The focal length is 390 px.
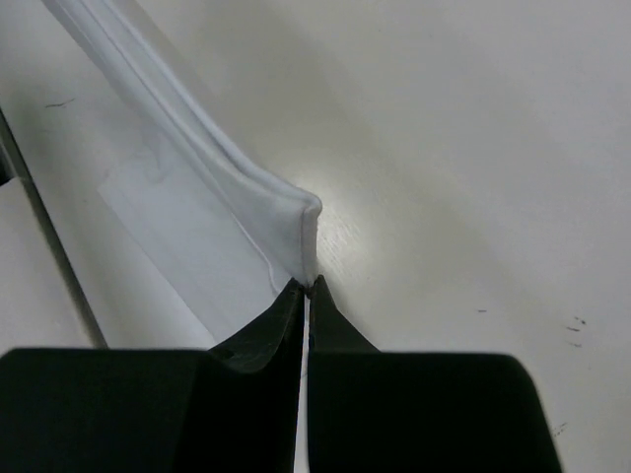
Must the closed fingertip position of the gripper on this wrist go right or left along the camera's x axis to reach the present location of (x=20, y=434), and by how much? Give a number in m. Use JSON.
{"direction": "left", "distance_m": 0.018}

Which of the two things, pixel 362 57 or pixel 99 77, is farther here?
pixel 99 77

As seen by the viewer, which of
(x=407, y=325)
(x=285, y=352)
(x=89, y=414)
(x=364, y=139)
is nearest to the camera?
(x=89, y=414)

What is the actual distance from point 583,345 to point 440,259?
0.149 meters

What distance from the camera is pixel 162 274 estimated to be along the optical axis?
41.6 cm

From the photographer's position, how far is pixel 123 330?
40.8 cm

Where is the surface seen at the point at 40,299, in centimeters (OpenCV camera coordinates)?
(-31.2, 7.2, 42.1)

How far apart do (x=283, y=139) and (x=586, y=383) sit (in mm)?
381

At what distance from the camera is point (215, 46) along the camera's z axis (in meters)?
0.473

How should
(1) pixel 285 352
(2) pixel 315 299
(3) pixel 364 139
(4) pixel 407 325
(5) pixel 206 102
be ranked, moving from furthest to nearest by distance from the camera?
(5) pixel 206 102 → (3) pixel 364 139 → (4) pixel 407 325 → (2) pixel 315 299 → (1) pixel 285 352

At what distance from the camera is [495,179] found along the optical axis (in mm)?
394

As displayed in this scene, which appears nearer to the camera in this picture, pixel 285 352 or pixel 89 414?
pixel 89 414

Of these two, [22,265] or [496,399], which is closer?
[496,399]

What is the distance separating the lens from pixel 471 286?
14.75 inches

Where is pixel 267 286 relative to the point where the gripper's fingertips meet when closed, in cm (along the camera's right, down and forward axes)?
(-5.2, 3.5, 24.8)

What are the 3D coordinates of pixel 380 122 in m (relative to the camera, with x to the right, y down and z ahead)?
(0.061, -0.122, 0.423)

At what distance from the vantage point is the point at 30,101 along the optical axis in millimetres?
490

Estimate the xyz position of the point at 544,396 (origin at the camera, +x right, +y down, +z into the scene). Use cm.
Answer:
(20.0, 14.8, 34.7)

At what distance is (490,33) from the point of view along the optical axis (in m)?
0.431

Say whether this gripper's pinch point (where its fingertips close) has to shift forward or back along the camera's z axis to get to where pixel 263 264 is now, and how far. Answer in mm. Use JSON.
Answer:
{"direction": "forward", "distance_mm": 254}

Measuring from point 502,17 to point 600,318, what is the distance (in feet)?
1.112

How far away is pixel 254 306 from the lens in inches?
15.49

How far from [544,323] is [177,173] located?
1.347 ft

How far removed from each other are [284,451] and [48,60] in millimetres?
615

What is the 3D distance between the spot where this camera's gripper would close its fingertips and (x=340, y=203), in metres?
0.265

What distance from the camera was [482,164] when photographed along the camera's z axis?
1.310 feet
